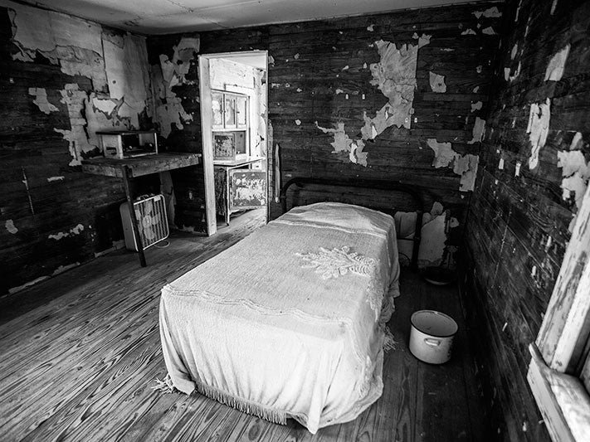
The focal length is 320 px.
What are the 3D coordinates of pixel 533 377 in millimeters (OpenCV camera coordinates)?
(819, 539, 1082)

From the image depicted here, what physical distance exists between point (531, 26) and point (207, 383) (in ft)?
9.25

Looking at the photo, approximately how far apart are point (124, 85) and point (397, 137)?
10.4 feet

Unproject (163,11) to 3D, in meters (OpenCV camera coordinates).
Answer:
(-1.23, -1.97, 2.99)

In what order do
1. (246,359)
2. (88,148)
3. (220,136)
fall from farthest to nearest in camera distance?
(220,136)
(88,148)
(246,359)

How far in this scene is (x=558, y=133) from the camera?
1.29 metres

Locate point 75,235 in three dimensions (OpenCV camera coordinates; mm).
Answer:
(-2311, 158, 3375)

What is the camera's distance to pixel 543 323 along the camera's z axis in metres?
1.10

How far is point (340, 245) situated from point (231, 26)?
2.74m

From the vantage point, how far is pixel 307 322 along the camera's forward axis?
5.14 feet

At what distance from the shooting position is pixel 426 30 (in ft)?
9.29

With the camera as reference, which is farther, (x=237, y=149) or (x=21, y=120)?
(x=237, y=149)

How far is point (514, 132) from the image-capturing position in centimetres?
193

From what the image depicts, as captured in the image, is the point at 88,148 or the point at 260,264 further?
the point at 88,148

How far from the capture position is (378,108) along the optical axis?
3133 mm

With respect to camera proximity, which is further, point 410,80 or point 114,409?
point 410,80

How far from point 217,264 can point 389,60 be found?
2.45m

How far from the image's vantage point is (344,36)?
122 inches

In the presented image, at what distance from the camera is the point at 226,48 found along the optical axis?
3.63 metres

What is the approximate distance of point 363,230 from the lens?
2.79m

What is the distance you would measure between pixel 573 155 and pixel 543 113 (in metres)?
0.50

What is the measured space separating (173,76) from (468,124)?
3.40 meters

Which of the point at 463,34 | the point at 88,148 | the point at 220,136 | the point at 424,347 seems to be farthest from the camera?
the point at 220,136
